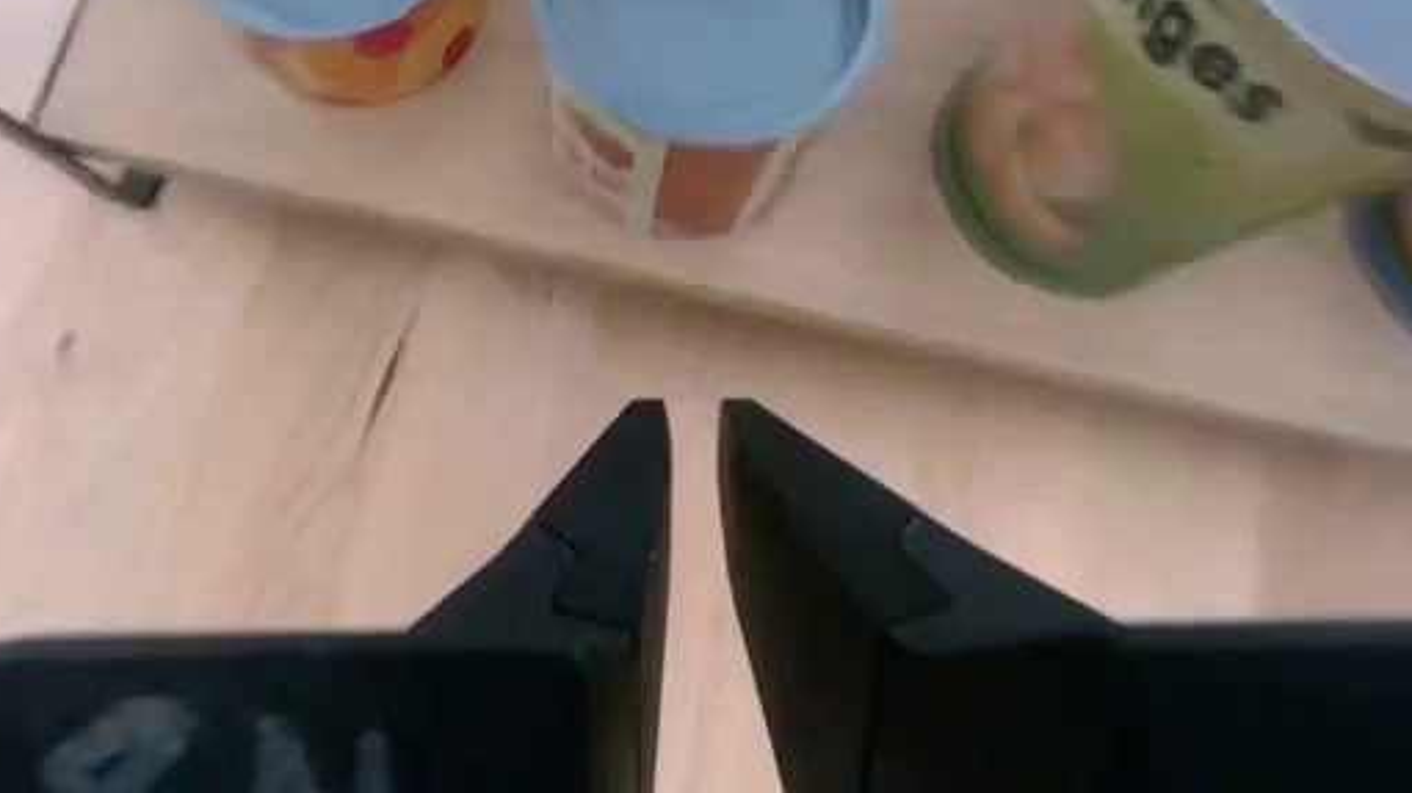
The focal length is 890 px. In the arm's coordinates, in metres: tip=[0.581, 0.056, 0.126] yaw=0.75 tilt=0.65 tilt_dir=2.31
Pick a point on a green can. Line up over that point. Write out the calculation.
Green can: at (1161, 125)
Going straight down, the gripper lands at: (656, 509)
Gap right in the image ≈ 0.076 m
Gap up in the image ≈ 0.054 m
Image right, in the arm's axes = (cos(yaw), sin(yaw)) = (cos(0.75), sin(0.75)) = (0.732, 0.682)
Image up, in the arm's axes = (-sin(yaw), cos(yaw)) = (-0.682, 0.732)
Move = gap right · image right + gap up · image up = 0.076 · (0.732, 0.682) + 0.054 · (-0.682, 0.732) = (0.019, 0.091) m
Target = tip + move = (0.581, 0.056) + (0.019, 0.091) = (0.600, 0.147) m
Distance to move = √(0.019² + 0.091²) = 0.093 m
Lined up already (within 0.02 m)? 0.093 ≥ 0.02, so no
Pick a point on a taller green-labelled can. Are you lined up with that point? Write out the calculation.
Taller green-labelled can: at (1247, 73)
Going straight down, the gripper lands at: (656, 509)
Gap right in the image ≈ 0.077 m
Gap up in the image ≈ 0.052 m
Image right, in the arm's axes = (cos(yaw), sin(yaw)) = (cos(0.75), sin(0.75)) = (0.732, 0.682)
Image up, in the arm's axes = (-sin(yaw), cos(yaw)) = (-0.682, 0.732)
Move = gap right · image right + gap up · image up = 0.077 · (0.732, 0.682) + 0.052 · (-0.682, 0.732) = (0.021, 0.091) m
Target = tip + move = (0.581, 0.056) + (0.021, 0.091) = (0.602, 0.147) m
Distance to move = √(0.021² + 0.091²) = 0.093 m
Lined up (within 0.02 m)? 0.093 ≥ 0.02, so no
